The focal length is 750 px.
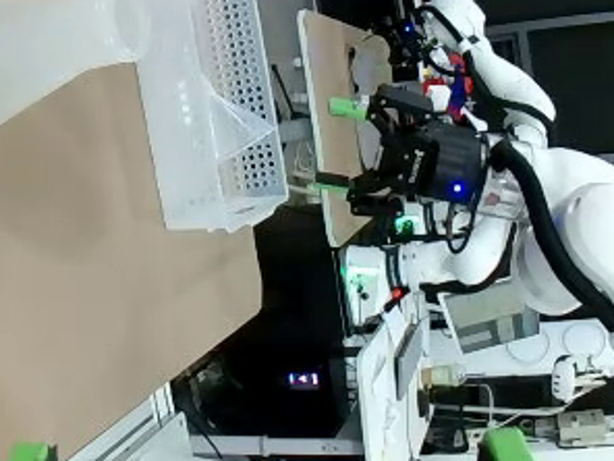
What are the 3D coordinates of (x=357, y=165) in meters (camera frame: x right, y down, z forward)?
(0.145, -0.185, 2.126)

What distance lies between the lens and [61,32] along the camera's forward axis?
387mm

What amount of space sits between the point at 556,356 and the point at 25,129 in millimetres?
2813

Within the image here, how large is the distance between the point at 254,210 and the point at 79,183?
0.26 m

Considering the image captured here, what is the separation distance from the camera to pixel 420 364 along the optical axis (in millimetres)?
2647

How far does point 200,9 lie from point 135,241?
1.136 ft

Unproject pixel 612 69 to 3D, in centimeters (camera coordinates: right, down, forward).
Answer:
(191.2, -100.5, 436.4)

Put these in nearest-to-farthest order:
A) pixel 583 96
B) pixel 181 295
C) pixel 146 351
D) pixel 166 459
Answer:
pixel 146 351
pixel 181 295
pixel 166 459
pixel 583 96

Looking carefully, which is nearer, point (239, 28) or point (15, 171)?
point (15, 171)

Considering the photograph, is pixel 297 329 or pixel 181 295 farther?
pixel 297 329

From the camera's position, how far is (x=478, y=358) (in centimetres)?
288.5

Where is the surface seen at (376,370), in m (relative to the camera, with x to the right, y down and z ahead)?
(0.193, 0.385, 2.044)

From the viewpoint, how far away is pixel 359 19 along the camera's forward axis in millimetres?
4728

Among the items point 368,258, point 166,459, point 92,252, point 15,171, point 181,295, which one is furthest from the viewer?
point 368,258

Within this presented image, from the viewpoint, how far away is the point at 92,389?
2.013 ft

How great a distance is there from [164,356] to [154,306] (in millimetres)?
53

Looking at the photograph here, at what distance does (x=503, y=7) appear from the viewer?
448.9cm

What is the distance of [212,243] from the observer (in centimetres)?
87.3

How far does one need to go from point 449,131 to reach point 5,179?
1.457 ft

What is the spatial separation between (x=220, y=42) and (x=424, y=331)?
190.3 centimetres

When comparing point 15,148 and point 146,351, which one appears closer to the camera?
point 15,148

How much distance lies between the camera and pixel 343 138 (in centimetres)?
200.5

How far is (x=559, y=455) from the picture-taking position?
15.065 feet
